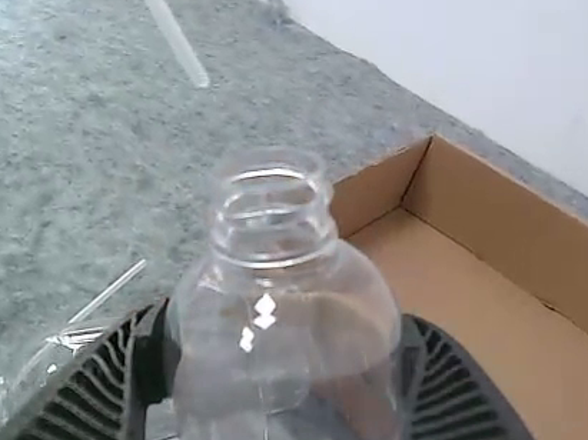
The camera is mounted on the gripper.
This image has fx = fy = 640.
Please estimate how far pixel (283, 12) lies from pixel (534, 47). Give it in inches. Roughly 9.9 in in a straight line.
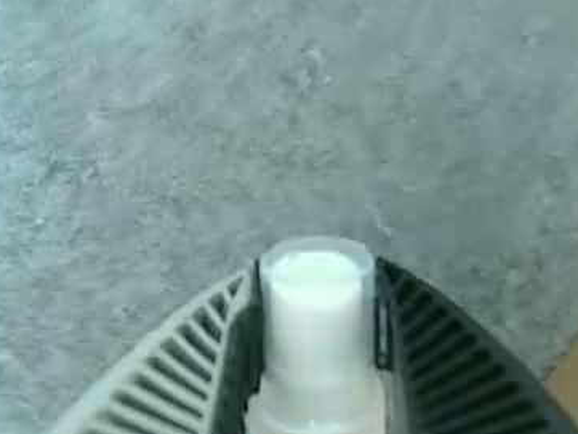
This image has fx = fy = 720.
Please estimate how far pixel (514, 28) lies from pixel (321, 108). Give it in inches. Roughly 4.0 in in a straight line.
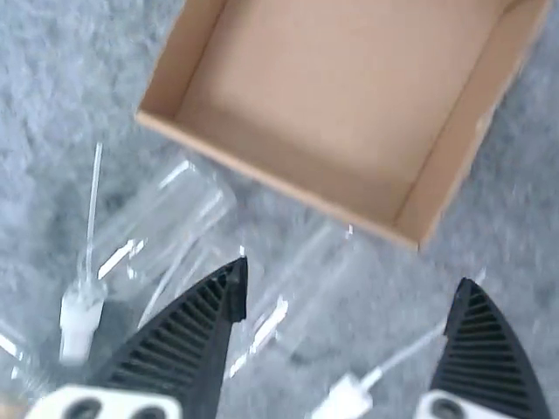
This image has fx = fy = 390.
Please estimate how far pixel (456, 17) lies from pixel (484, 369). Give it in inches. Roughly 8.5 in in a straight line.
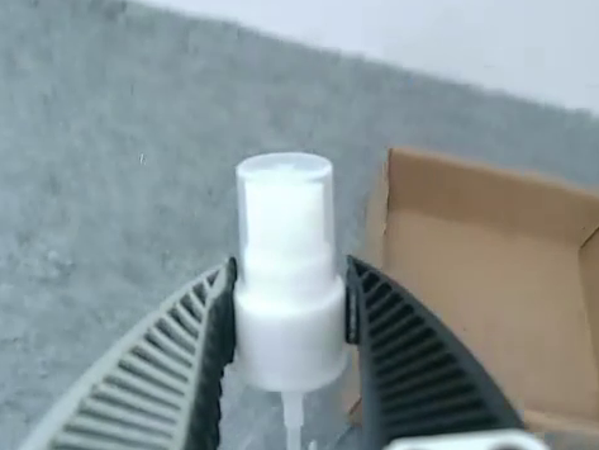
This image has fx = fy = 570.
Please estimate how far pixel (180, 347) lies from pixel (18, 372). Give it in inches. Roughly 11.0 in in a straight line.
